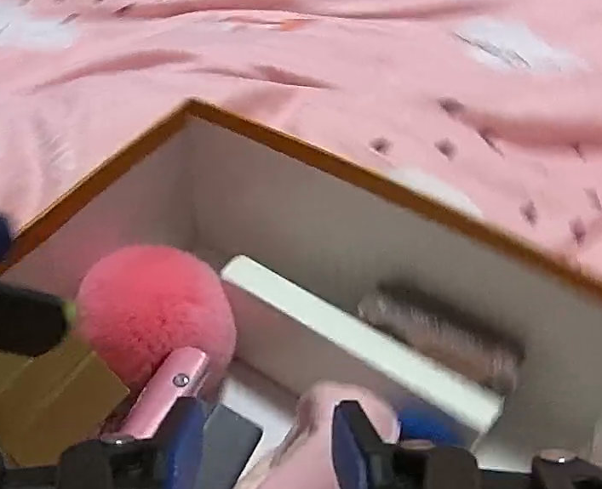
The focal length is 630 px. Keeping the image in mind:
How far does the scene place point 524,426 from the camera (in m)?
0.332

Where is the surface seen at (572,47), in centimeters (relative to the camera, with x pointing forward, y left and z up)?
(63.3, -29.9, 21.7)

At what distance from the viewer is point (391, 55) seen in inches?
23.46

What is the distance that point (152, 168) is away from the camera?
0.342 metres

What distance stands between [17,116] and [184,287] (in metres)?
0.210

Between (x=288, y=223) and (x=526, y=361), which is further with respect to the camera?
(x=288, y=223)

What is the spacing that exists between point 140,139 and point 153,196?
0.139ft

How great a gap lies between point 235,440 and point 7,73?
39.7 cm

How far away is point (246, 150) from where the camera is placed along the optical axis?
33.8cm

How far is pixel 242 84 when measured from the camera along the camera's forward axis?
1.590 ft

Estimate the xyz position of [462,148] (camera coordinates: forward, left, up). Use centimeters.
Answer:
(45.8, -11.9, 7.1)

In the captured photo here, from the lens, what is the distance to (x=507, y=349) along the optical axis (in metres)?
0.306

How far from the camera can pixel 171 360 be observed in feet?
0.909

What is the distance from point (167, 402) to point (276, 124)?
0.281 m

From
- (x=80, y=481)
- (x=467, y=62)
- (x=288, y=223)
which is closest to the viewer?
(x=80, y=481)

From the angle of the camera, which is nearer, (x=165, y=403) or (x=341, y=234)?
(x=165, y=403)

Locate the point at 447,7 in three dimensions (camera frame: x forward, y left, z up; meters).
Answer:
(0.708, -0.175, 0.281)

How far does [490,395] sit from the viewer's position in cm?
29.3

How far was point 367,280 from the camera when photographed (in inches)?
13.70

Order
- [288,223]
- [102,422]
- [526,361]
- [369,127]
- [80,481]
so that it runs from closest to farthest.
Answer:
[80,481] → [102,422] → [526,361] → [288,223] → [369,127]

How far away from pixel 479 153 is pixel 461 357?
0.205m

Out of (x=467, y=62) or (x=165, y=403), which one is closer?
(x=165, y=403)

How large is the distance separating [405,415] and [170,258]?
13.7cm
